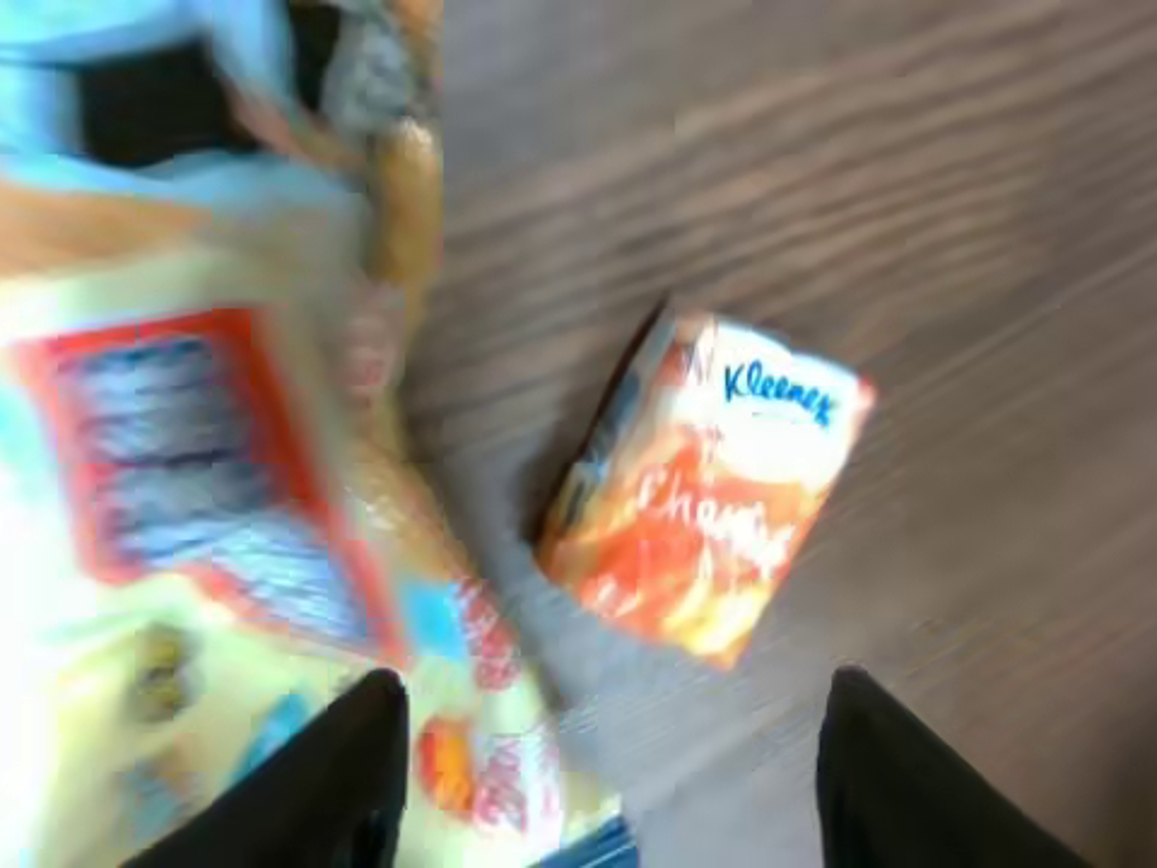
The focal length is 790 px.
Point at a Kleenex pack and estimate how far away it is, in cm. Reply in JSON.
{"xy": [707, 483], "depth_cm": 17.0}
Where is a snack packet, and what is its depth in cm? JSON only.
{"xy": [189, 505], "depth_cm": 11.4}
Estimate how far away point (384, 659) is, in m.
0.148
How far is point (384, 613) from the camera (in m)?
0.134
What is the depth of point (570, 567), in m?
0.178
